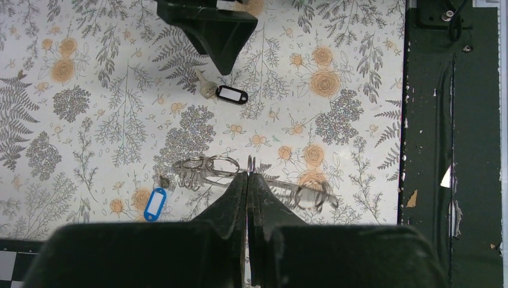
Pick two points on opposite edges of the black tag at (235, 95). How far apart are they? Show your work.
Actual span ≈ 4.7 cm
Edges: (217, 90), (247, 99)
Span in pixels = √((247 - 217)² + (99 - 90)²) = 31 px
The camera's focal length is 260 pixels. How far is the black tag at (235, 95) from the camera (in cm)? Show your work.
Depth = focal length · actual span / span in pixels = 260 · 4.7 / 31 = 39.4 cm
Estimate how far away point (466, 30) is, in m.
0.362
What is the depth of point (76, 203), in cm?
37.1
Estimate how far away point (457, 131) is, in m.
0.341
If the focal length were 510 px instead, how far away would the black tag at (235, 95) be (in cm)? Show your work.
Depth = focal length · actual span / span in pixels = 510 · 4.7 / 31 = 77.3 cm
